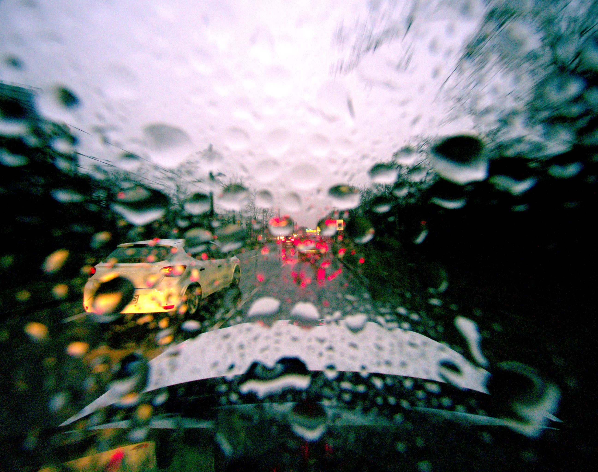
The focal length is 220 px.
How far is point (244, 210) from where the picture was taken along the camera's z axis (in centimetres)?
2836

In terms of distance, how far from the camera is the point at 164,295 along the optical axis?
345 centimetres

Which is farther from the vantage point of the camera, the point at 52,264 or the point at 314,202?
the point at 314,202

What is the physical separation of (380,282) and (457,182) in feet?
25.0

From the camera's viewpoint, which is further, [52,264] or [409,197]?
[52,264]

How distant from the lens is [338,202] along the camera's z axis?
3598 centimetres

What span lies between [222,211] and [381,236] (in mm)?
18864

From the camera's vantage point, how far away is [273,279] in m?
7.88

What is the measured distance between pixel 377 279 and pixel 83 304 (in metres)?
6.76

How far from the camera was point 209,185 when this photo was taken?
16.6 meters

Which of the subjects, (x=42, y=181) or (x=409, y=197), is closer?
(x=409, y=197)

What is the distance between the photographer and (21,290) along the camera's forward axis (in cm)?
639

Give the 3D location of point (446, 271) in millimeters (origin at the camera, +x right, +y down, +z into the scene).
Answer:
(4712, 1196, 7373)

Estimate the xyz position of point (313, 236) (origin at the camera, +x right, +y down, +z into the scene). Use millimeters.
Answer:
(625, 103, 13830)

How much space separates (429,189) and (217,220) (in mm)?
23387

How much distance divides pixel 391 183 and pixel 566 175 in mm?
8149

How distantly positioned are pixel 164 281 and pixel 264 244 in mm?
35666

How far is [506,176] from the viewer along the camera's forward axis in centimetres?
872

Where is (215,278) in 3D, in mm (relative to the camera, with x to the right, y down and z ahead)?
(-2028, 1007, 5165)

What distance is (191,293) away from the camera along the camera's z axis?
13.5 feet

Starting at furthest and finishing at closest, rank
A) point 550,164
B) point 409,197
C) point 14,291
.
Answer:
1. point 409,197
2. point 550,164
3. point 14,291

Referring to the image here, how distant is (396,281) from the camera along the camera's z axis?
21.7ft

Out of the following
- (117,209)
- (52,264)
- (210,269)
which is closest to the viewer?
(210,269)
